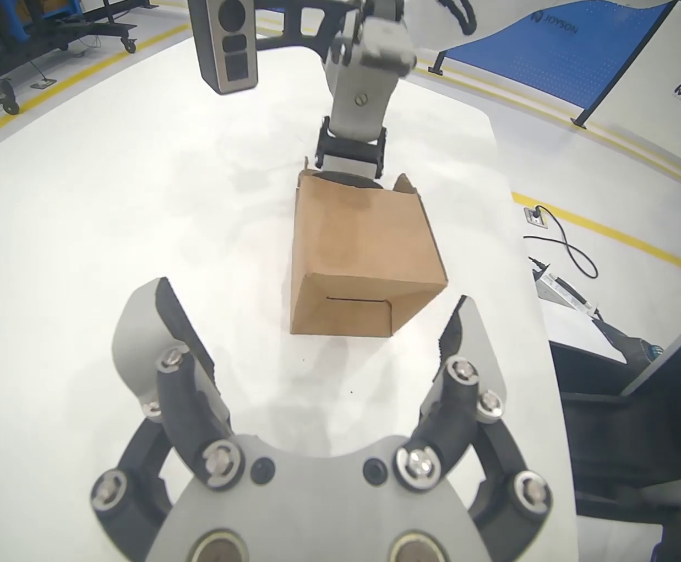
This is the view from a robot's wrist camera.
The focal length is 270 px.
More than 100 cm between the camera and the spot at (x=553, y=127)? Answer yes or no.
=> yes
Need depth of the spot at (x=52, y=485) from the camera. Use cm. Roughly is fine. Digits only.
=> 11
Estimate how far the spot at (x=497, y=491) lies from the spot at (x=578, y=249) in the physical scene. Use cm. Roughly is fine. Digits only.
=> 183
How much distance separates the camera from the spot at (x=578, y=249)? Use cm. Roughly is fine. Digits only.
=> 141
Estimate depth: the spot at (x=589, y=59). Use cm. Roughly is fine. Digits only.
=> 224
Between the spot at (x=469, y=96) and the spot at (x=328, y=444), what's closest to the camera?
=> spot at (x=328, y=444)
